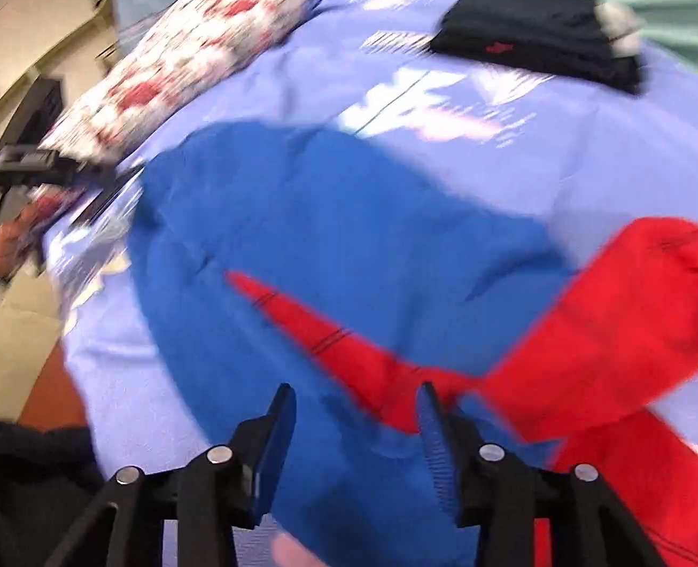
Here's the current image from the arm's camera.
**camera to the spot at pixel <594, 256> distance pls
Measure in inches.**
6.5 inches

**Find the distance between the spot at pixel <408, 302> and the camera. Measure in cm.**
16.6 centimeters

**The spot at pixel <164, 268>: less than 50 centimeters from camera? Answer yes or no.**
Yes

